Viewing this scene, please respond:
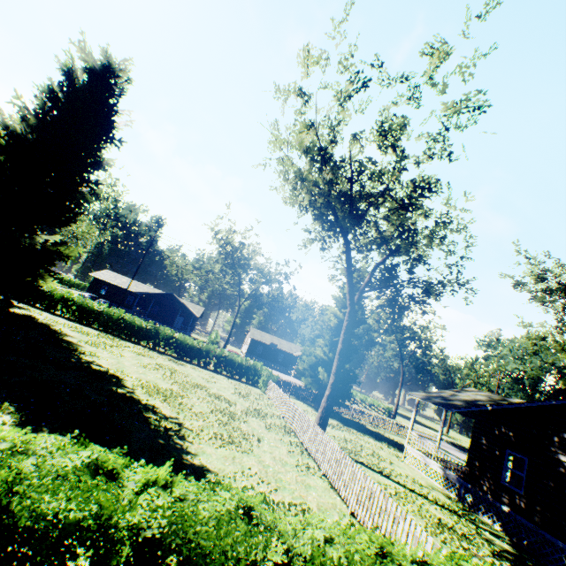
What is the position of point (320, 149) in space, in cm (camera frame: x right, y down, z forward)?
(244, -870, 1838)

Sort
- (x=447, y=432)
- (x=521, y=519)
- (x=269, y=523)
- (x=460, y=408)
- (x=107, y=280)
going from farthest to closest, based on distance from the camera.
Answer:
(x=447, y=432)
(x=107, y=280)
(x=460, y=408)
(x=521, y=519)
(x=269, y=523)

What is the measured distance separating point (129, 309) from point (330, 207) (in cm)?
4868

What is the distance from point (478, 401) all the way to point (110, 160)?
3267 centimetres

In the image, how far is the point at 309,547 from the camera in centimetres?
367

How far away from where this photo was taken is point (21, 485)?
3266 mm

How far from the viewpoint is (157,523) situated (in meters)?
3.41

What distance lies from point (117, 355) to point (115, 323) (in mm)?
9315

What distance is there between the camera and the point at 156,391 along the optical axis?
1408cm

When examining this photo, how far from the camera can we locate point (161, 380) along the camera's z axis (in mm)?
16594

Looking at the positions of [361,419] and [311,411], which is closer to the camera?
[311,411]

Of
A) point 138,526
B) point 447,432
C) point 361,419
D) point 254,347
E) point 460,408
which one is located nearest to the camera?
point 138,526

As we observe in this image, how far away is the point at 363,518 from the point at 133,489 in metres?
7.73

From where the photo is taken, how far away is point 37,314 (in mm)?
21922

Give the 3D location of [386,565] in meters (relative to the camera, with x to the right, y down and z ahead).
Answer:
(1.44, 3.96, 3.96)

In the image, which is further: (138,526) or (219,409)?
(219,409)

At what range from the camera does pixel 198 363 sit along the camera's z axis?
27.5 m

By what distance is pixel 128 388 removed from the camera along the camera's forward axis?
42.8 feet

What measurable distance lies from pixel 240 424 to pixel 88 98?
24.0m

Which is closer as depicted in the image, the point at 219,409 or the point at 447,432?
the point at 219,409

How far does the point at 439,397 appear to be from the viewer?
798 inches

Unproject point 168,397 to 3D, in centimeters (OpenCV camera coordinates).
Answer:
(-563, 563, 1391)

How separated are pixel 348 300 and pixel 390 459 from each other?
36.5ft
